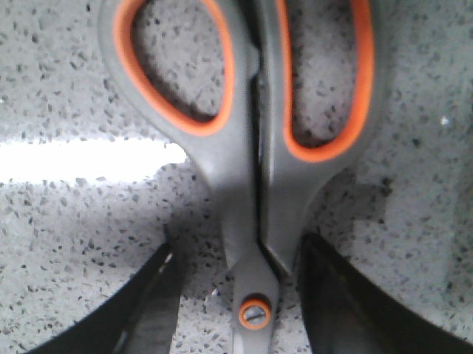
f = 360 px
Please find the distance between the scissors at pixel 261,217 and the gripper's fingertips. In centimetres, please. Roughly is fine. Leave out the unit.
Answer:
2
